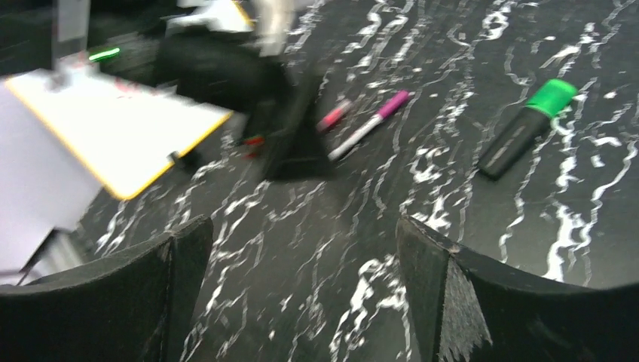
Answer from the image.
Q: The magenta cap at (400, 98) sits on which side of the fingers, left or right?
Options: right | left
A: right
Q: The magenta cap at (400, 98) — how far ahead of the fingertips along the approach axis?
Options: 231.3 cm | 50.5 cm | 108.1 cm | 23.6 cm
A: 23.6 cm
